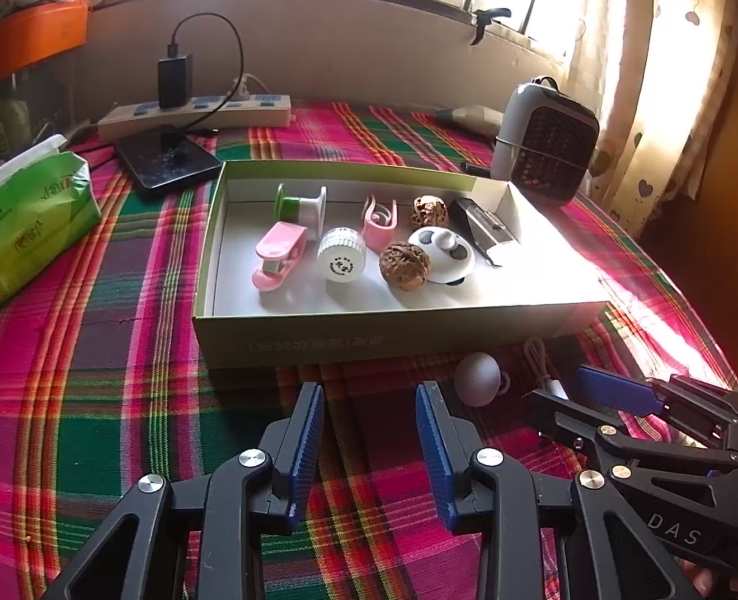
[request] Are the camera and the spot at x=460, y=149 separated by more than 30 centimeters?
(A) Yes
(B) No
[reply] A
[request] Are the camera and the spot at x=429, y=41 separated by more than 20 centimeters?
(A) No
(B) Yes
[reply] B
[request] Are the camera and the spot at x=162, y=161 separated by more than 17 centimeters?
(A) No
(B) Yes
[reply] B
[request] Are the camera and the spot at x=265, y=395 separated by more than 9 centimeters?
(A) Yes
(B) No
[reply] A
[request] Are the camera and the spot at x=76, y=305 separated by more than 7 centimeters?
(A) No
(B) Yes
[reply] B
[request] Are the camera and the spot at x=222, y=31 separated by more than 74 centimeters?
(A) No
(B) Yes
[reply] A
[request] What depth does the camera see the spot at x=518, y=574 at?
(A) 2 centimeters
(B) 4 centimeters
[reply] B
